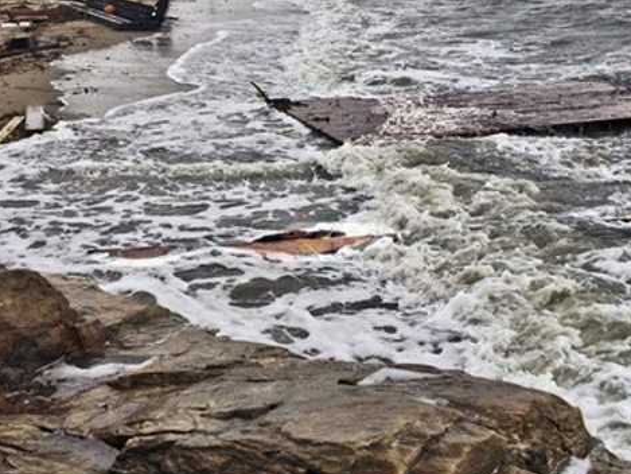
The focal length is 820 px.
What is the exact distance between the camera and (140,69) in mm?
17429

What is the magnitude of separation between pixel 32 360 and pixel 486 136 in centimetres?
775

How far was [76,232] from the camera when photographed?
8.16m

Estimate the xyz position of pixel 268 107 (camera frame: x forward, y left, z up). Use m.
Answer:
(13.70, 0.80, 2.19)

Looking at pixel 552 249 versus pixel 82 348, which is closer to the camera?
pixel 82 348

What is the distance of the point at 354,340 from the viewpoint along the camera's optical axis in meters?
5.94

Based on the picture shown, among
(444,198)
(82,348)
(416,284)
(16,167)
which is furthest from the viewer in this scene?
(16,167)

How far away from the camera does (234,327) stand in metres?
6.13

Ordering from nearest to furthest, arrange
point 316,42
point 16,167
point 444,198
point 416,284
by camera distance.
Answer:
point 416,284 → point 444,198 → point 16,167 → point 316,42

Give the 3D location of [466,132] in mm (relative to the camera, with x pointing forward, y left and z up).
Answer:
(11346, -2087, 1448)

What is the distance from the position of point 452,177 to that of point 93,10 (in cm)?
1850

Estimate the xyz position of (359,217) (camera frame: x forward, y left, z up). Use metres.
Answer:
(8.37, -0.45, 0.20)

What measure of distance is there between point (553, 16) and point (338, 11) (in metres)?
7.25

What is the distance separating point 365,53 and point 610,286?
13.6m

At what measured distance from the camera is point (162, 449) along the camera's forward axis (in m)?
3.60

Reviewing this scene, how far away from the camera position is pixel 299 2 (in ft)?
102

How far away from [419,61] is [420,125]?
6669mm

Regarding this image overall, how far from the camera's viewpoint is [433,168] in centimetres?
964

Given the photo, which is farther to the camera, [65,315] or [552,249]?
[552,249]

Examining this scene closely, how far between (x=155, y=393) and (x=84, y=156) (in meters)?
6.88

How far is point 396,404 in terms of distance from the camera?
12.9ft

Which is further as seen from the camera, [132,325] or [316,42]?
[316,42]

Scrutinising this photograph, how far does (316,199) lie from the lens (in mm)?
9075
